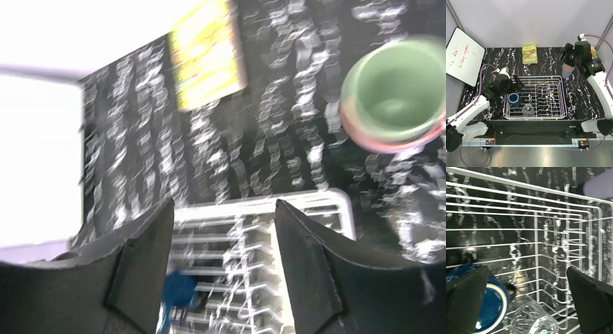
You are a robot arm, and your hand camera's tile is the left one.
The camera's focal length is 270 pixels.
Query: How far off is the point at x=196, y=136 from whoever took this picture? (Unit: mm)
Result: Along the camera's viewing axis, the point at x=196, y=136 is 569 mm out.
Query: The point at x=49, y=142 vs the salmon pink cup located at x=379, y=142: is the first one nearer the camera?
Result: no
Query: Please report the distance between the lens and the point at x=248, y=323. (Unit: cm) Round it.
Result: From where the picture was taken, the point at x=248, y=323 is about 48 cm away.
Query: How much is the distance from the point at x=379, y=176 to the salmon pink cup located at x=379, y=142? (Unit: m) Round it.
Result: Measured in 3D, the distance from the point at x=379, y=176 to the salmon pink cup located at x=379, y=142 is 0.16 m.
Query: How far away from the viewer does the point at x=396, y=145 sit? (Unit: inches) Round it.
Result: Along the camera's viewing axis, the point at x=396, y=145 is 10 in out.
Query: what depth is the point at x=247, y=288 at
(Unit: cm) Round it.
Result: The distance between the lens and the point at x=247, y=288 is 49 cm.
